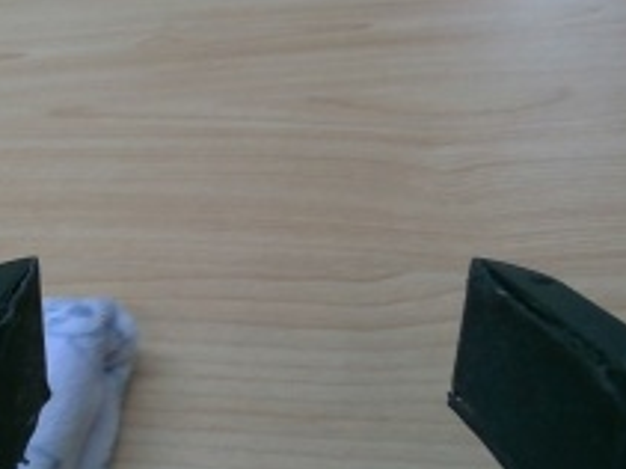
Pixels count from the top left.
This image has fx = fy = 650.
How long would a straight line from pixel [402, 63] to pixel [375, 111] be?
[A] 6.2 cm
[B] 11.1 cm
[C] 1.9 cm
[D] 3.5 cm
D
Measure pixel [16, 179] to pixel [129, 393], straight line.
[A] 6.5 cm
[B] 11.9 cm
B
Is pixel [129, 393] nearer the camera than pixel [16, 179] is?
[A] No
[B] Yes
B
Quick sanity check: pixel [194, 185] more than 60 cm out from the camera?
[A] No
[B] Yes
A
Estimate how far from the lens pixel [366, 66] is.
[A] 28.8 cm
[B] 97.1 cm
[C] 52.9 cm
A
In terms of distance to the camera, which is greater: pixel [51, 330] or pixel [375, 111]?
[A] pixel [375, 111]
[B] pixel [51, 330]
A
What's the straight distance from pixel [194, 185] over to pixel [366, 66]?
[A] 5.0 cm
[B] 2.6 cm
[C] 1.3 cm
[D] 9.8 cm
D
